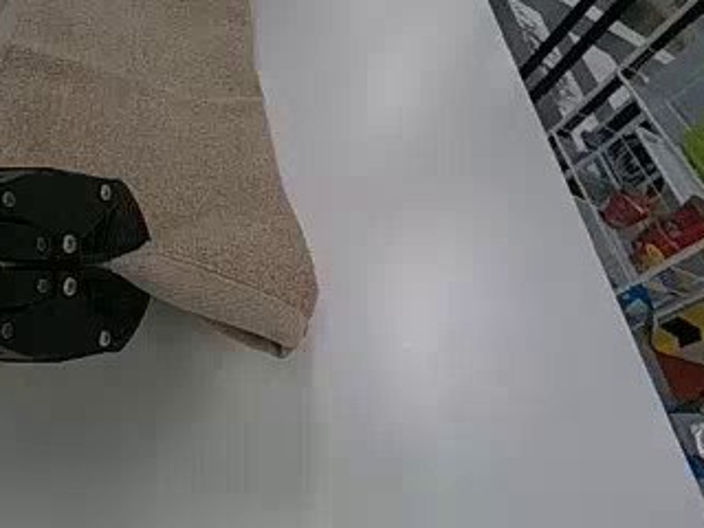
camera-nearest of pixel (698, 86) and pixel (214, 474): pixel (214, 474)
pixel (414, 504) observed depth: 24 centimetres
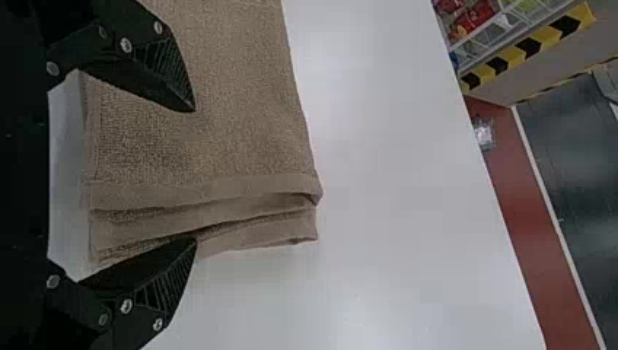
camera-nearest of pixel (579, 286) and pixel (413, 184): pixel (413, 184)
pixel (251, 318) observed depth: 23 centimetres
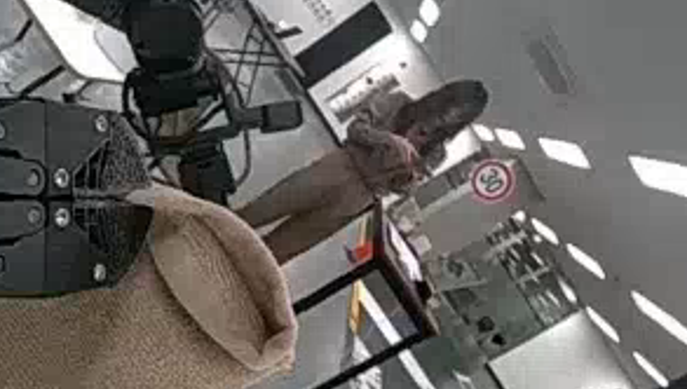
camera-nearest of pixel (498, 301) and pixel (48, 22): pixel (48, 22)
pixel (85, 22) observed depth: 113 centimetres
